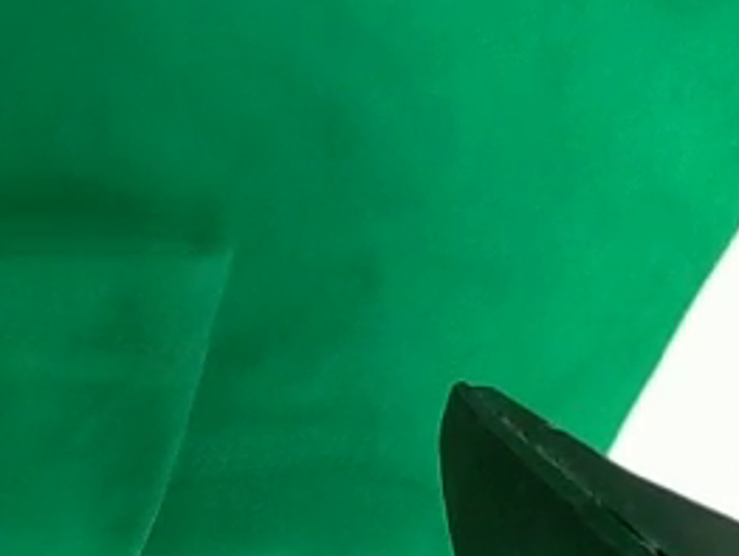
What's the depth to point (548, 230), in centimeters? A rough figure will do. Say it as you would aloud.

nineteen centimetres

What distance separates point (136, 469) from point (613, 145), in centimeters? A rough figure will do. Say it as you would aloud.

nine centimetres

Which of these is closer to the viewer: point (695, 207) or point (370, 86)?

point (370, 86)

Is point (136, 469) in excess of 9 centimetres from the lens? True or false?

true

